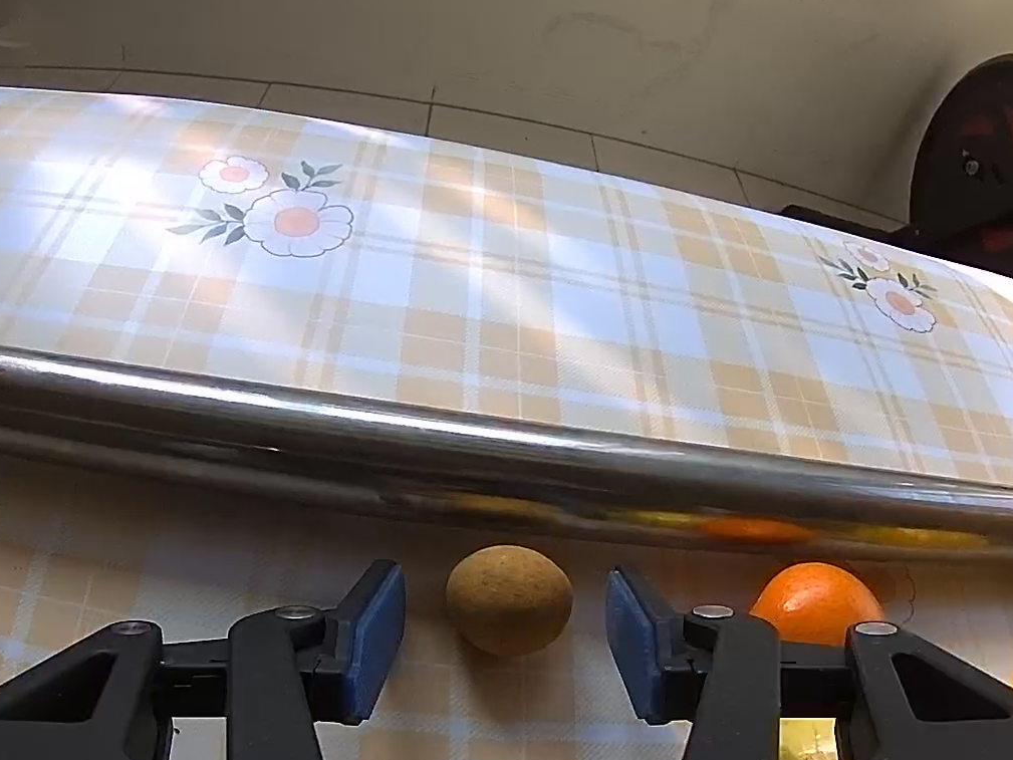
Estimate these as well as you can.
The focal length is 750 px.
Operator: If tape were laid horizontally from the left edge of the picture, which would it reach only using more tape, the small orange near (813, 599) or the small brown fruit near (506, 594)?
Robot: the small orange
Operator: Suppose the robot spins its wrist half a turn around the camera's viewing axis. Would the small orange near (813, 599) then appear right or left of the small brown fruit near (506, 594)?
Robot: left
